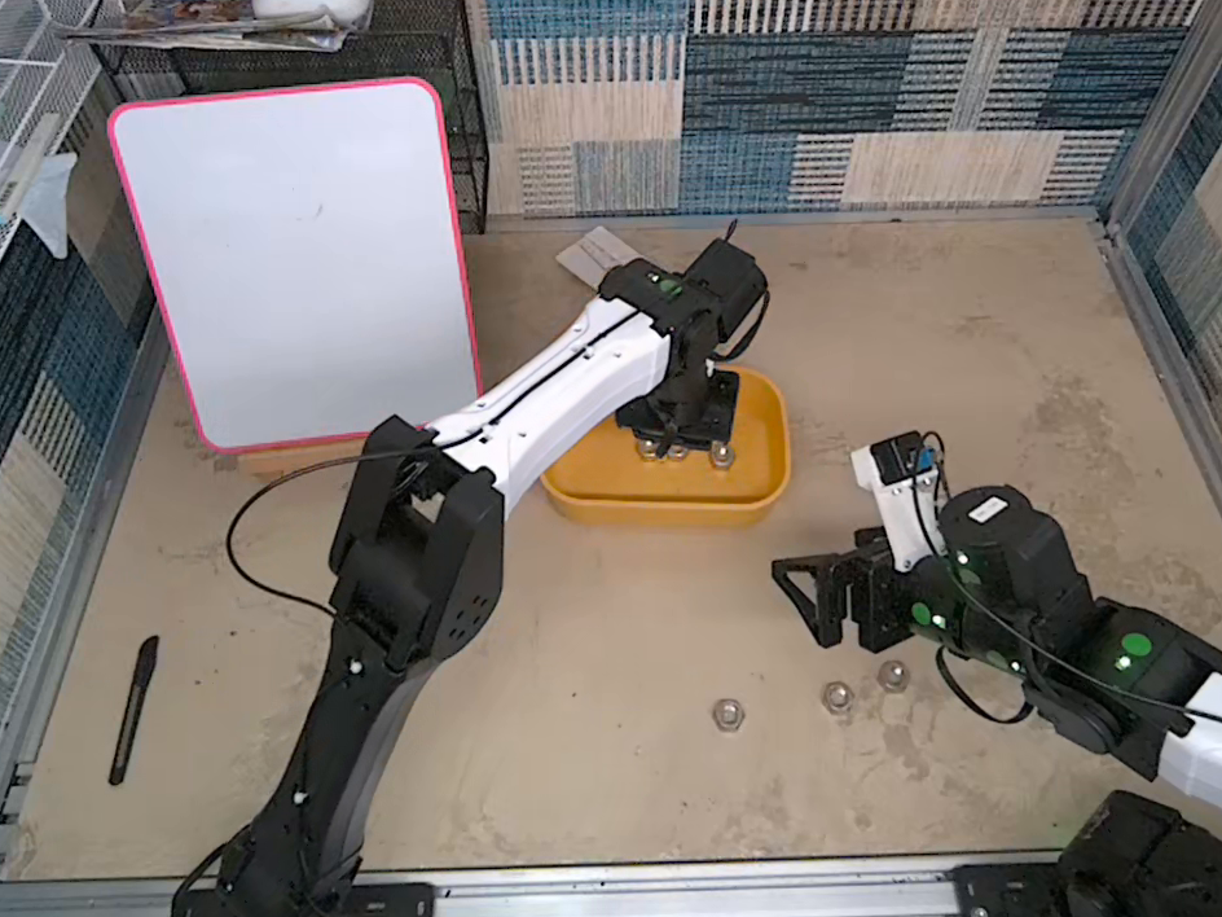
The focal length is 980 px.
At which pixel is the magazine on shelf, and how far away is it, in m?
(193, 17), 0.934 m
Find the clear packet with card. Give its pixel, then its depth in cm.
(590, 259), 118.0 cm
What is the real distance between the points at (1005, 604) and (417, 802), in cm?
50.7
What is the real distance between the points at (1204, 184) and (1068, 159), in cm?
15.4
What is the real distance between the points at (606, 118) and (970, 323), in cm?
48.4
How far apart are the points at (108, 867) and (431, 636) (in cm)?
45.5
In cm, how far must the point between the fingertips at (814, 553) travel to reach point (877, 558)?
10.5
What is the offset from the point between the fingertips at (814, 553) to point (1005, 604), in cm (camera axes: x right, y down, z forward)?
7.8, -1.5, -19.0
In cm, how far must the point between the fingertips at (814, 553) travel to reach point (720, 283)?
23.3
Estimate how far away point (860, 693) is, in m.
0.868
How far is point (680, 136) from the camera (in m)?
1.176
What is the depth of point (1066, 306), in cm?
115.0
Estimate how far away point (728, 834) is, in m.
0.799
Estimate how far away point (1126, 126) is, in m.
1.173
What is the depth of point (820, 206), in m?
1.266
